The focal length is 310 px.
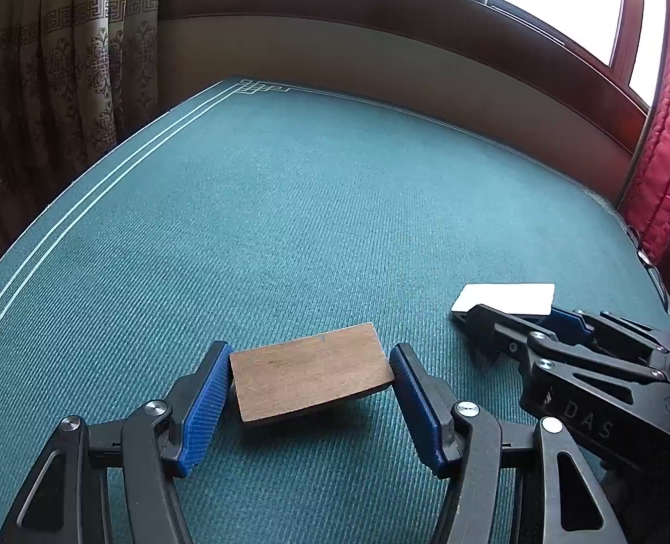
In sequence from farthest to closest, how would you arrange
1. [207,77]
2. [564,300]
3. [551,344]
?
1. [207,77]
2. [564,300]
3. [551,344]

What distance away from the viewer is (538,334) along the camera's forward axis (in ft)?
0.37

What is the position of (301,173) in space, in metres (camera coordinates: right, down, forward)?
(-0.027, -0.080, 0.242)

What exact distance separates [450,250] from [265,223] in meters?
0.13

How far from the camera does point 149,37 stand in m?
0.39

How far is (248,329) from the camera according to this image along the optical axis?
0.14m

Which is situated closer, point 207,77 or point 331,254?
point 331,254

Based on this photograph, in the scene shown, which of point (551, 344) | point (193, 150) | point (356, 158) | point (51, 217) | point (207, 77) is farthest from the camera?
point (207, 77)

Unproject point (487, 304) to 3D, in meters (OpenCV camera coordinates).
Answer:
(0.084, 0.018, 0.156)

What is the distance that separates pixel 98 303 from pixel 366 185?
212 mm

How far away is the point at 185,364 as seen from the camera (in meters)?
0.12

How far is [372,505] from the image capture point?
97mm

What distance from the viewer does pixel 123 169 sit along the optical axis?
0.681 feet

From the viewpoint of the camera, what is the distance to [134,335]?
0.403ft

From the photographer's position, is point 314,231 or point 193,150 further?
point 193,150

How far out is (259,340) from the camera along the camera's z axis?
0.14 metres

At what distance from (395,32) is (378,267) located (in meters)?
0.45

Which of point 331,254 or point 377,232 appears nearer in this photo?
point 331,254

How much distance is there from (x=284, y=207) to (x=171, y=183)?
9.2 centimetres

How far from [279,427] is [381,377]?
0.05m

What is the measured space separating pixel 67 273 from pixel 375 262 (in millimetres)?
192

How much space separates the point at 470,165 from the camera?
334 mm

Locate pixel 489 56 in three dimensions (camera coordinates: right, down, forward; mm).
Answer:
(277, -366, 390)
